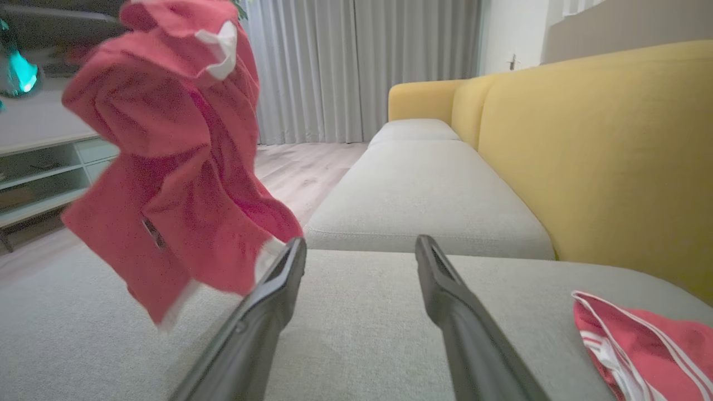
Operator: Please tell me the depth of pixel 87,292 as seen from the camera. (Unit: cm)
Robot: 39.0 centimetres
Operator: At what distance from the camera does pixel 450,88 appear in cm?
Robot: 243.8 centimetres
Operator: distance from camera to pixel 629,285 in cm?
Robot: 35.7 centimetres
Operator: please estimate depth for pixel 166,314
(Unit: cm)
Robot: 23.0 centimetres
Operator: distance camera pixel 265,53
(Unit: cm)
Robot: 345.4 centimetres
Operator: Compute the depth of pixel 361,331 in camera coordinates. (Unit: cm)
Robot: 29.0 centimetres
Operator: Work out how far pixel 193,267 is from the camera's viewpoint. (Unit: cm)
Robot: 22.5 centimetres
